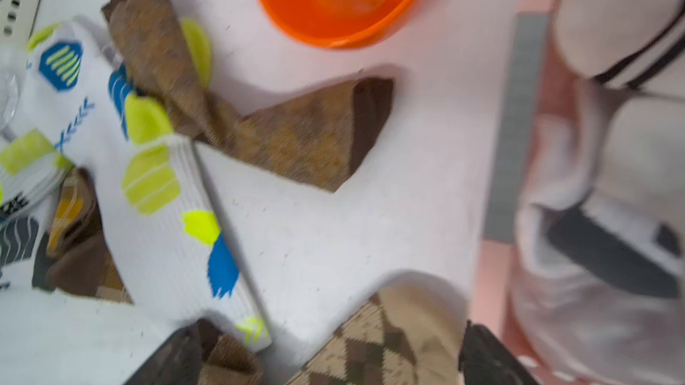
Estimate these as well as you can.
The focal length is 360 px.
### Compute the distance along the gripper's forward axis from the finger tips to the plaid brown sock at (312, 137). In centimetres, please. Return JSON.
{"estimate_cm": 14.2}

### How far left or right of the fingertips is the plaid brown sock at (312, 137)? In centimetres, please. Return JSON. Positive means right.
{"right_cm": -1.1}

